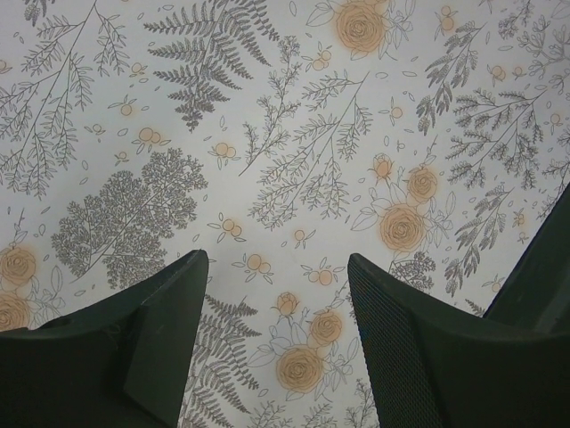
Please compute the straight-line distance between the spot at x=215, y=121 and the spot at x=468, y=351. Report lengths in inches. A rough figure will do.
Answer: 10
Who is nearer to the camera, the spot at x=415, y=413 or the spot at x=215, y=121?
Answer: spot at x=415, y=413
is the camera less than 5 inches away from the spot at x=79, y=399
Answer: Yes.
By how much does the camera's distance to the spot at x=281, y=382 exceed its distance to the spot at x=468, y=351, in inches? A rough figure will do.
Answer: 9
